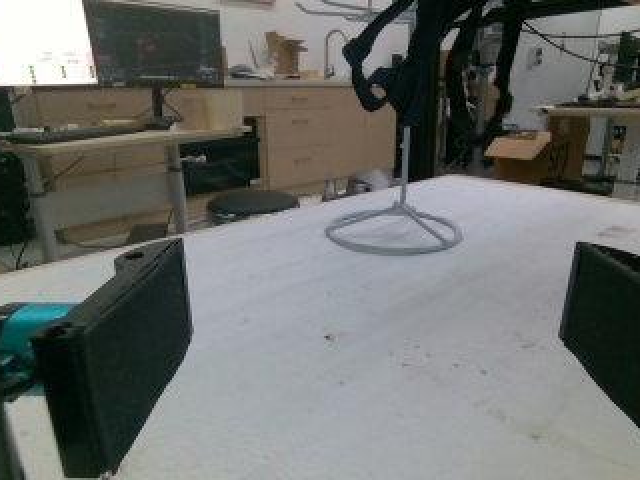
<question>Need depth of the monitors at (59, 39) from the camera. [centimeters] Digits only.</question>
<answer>150.1</answer>
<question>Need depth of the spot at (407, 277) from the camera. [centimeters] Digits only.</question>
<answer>34.1</answer>
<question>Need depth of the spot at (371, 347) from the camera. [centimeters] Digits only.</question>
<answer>25.0</answer>
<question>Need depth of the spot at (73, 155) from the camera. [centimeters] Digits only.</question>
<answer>128.9</answer>
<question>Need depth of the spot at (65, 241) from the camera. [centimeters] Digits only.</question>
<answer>248.4</answer>
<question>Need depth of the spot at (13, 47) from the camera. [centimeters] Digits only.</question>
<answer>140.4</answer>
